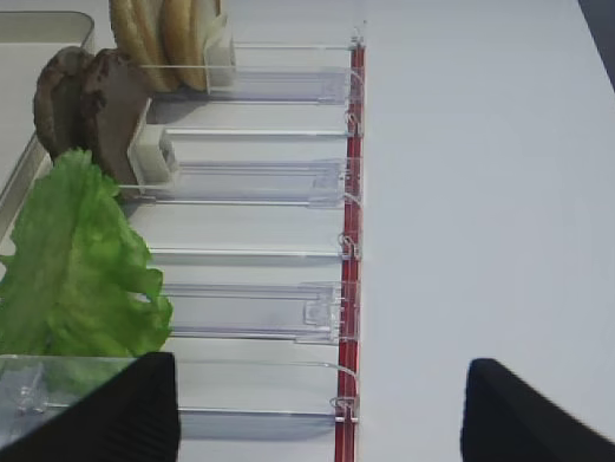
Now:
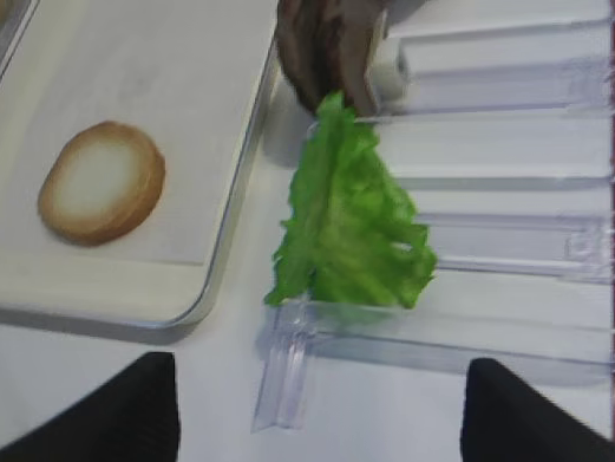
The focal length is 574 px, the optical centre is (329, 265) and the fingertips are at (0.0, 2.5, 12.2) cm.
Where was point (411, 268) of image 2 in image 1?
[147, 321]
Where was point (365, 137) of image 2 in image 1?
[105, 186]
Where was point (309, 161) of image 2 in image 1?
[42, 201]
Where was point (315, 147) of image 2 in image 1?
[51, 188]
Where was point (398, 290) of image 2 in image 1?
[135, 347]
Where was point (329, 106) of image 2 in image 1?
[71, 156]
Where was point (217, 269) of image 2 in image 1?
out of view
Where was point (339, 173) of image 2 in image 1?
[80, 225]
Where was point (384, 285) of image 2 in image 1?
[121, 344]
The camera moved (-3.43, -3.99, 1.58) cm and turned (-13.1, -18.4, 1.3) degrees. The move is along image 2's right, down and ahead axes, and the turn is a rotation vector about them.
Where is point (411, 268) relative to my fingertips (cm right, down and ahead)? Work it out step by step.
In image 1: (147, 321)
Lens distortion: small
With the camera's turn undone = (147, 321) rotated by (13.1, 18.4, -1.3) degrees = (337, 190)
Parallax in y = 190 - 268 = -78 px
Pixels from centre = 190 - 265 = -75 px
Depth = (focal length · move down - pixels from centre · move ahead) / parallax = (574 · (-3.99) - (-75) · 1.58) / (-78) = (-2290.26 - (-118.5)) / (-78) = -2171.76 / (-78) = 27.8 cm
Right of the camera = (x - centre x) · depth / focal length = (411 - 329) · 27.8 / 574 = 4.0 cm
Down from the camera = (y - centre y) · depth / focal length = (268 - 265) · 27.8 / 574 = 0.1 cm
From the fingertips = (right, down, depth) - fingertips = (4.0, 0.1, 27.8) - (0.0, 2.5, 12.2) = (4.0, -2.4, 15.6) cm
Between the fingers? no
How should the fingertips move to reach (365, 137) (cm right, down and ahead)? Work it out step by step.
In image 1: (105, 186)
Lens distortion: small
With the camera's turn undone = (105, 186) rotated by (13.1, 18.4, -1.3) degrees = (291, 58)
Parallax in y = 58 - 137 = -79 px
Pixels from centre = 58 - 265 = -207 px
Depth = (focal length · move down - pixels from centre · move ahead) / parallax = (574 · (-3.99) - (-207) · 1.58) / (-79) = (-2290.26 - (-327.06)) / (-79) = -1963.2 / (-79) = 24.9 cm
Right of the camera = (x - centre x) · depth / focal length = (365 - 329) · 24.9 / 574 = 1.6 cm
Down from the camera = (y - centre y) · depth / focal length = (137 - 265) · 24.9 / 574 = -5.6 cm
From the fingertips = (right, down, depth) - fingertips = (1.6, -5.6, 24.9) - (0.0, 2.5, 12.2) = (1.6, -8.1, 12.7) cm
Between the fingers? no
